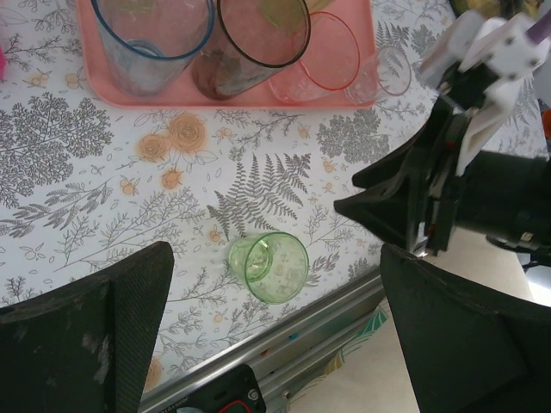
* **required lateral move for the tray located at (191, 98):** left
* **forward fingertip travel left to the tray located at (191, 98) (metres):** 0.257
